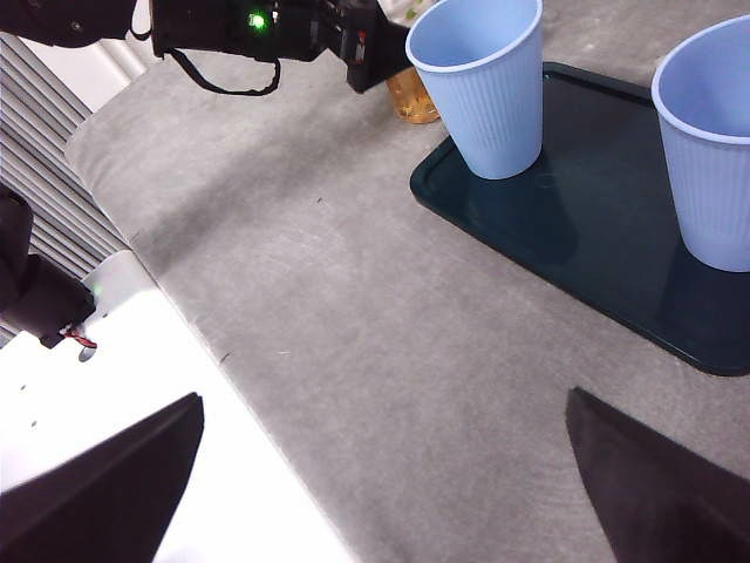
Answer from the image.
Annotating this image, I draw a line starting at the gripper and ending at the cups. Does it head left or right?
Right
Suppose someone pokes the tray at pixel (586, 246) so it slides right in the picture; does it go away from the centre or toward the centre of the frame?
Away from the centre
